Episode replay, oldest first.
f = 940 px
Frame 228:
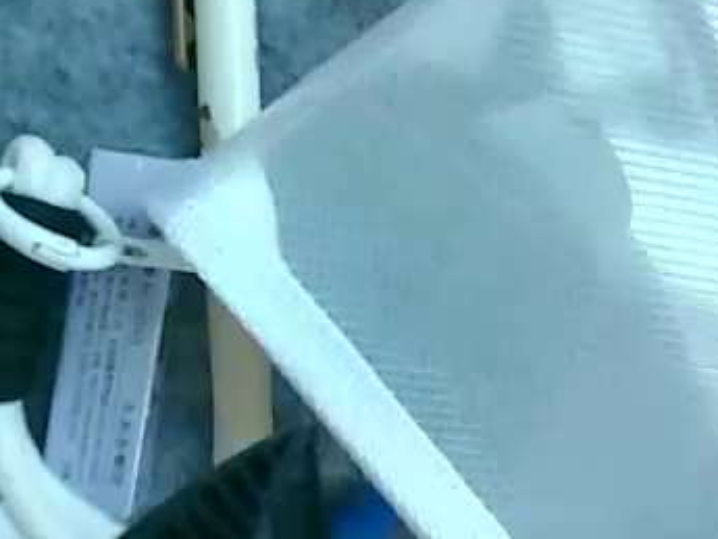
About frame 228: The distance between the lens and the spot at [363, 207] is 15.4 centimeters.
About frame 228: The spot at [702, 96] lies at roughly 17.1 centimeters from the camera.
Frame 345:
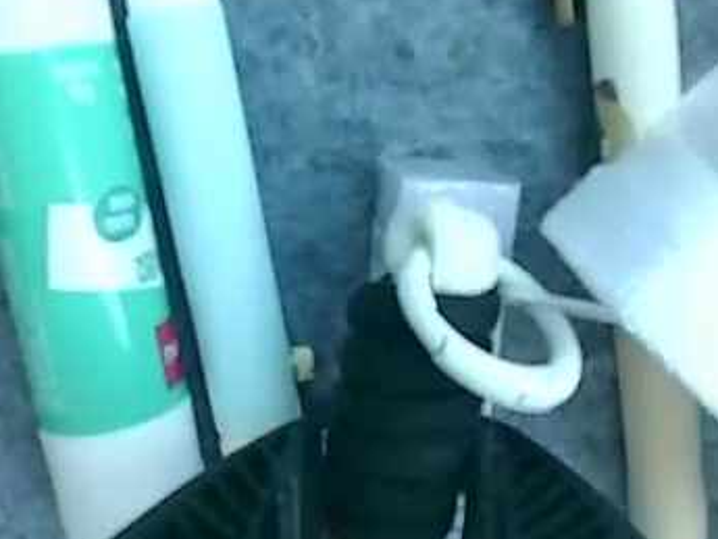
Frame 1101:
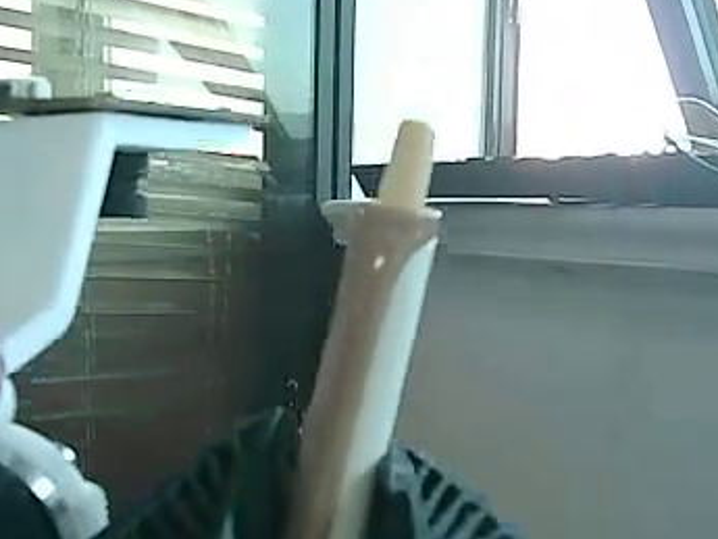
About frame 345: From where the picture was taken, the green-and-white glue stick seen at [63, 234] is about 11.1 centimeters away.
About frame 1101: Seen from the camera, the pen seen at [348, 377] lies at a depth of 12.3 centimeters.
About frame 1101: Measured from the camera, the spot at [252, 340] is 70.0 centimeters away.
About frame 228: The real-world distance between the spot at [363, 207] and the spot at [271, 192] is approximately 1.5 centimeters.
